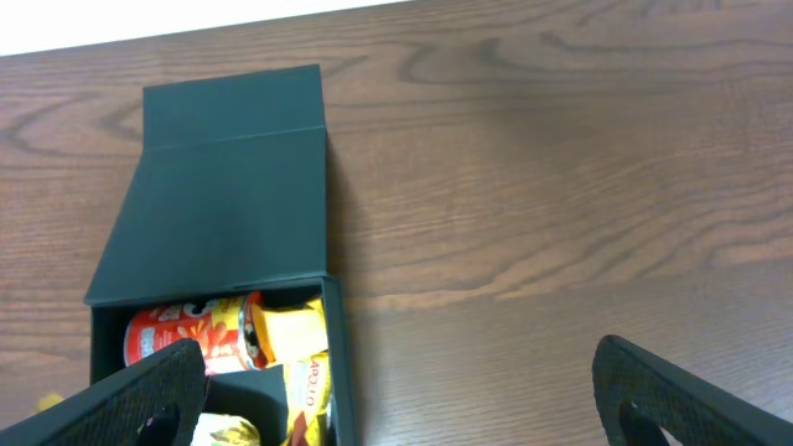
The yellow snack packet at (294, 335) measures 2.1 inches across.
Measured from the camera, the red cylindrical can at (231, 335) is 12.9 inches away.
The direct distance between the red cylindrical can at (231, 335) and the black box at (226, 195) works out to 5.3 inches.
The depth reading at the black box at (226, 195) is 15.2 inches.
